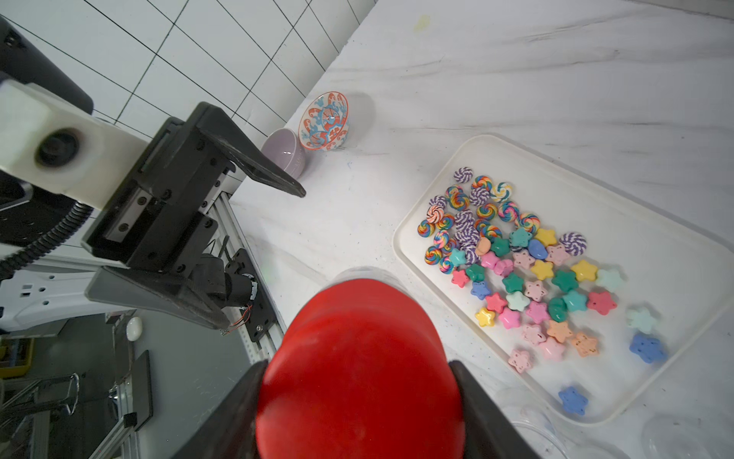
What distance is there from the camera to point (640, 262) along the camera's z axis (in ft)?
0.92

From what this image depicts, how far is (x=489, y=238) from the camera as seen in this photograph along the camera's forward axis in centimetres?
35.1

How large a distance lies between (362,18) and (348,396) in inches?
31.53

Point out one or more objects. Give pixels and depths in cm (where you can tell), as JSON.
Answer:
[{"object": "white tray", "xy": [655, 246], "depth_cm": 27.6}, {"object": "patterned bowl", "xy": [323, 121], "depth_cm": 55.8}, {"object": "lilac bowl", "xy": [284, 153]}]

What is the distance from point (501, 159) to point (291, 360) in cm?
39.8

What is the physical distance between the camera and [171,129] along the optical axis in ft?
0.57

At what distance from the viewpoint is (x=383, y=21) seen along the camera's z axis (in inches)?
22.61

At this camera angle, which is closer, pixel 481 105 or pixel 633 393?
pixel 633 393

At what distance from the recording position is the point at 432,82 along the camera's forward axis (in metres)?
0.47

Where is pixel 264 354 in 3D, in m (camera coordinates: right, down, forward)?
(-0.181, 0.228, 0.503)

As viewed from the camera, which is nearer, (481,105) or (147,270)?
(147,270)

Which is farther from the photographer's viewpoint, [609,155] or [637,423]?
[609,155]

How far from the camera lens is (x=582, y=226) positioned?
31.1cm

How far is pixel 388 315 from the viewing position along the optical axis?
0.272 ft

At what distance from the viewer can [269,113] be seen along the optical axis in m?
0.67

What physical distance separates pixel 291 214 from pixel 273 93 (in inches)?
11.81

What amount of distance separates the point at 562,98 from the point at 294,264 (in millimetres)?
507

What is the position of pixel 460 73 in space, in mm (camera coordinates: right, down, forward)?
(182, -253, 446)
